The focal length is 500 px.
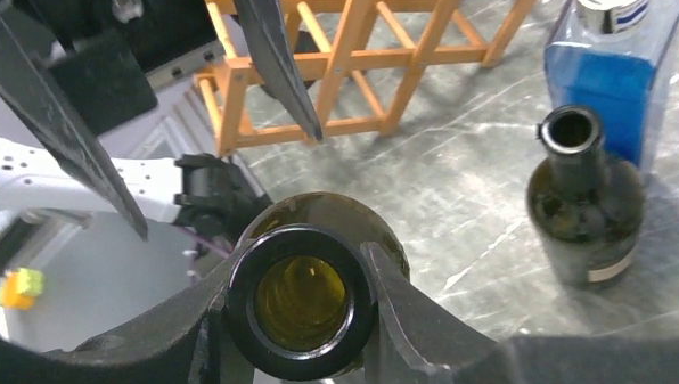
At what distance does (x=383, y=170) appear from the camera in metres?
0.63

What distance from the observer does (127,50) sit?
0.23 m

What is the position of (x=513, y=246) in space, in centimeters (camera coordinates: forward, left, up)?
(52.9, -18.4, -5.8)

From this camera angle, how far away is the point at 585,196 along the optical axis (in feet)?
0.98

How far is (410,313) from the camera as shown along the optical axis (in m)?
0.09

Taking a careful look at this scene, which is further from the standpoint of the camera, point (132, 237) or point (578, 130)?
point (132, 237)

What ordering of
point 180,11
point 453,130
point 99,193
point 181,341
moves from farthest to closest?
1. point 453,130
2. point 180,11
3. point 99,193
4. point 181,341

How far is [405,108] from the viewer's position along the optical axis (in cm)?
64.6

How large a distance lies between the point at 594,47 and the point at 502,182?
29.7 cm

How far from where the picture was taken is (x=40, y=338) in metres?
0.82

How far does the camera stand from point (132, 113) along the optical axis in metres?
0.26

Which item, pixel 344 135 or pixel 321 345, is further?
pixel 344 135

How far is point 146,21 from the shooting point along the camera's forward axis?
238 mm

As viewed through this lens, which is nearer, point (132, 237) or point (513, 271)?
point (513, 271)

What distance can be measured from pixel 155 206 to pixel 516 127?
421 millimetres

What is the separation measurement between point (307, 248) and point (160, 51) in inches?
6.95

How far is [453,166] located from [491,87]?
0.360 feet

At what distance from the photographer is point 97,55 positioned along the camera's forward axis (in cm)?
22.7

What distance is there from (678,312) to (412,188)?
289 mm

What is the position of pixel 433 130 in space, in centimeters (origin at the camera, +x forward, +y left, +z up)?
(61.7, -11.7, 7.7)

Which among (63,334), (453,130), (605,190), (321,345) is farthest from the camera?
(63,334)

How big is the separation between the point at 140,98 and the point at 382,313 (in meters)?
0.21

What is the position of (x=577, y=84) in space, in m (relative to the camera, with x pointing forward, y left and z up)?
(0.300, -0.144, 0.065)
